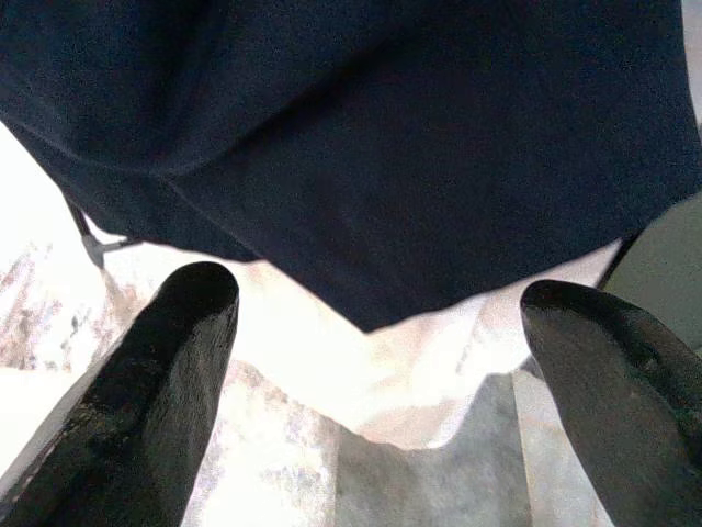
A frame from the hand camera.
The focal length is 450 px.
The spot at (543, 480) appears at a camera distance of 718 mm.
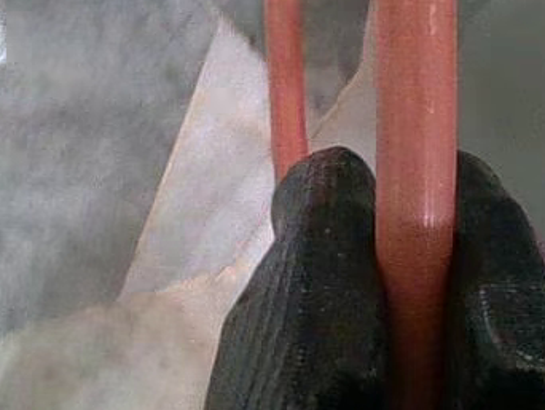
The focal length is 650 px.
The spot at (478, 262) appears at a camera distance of 66 mm.
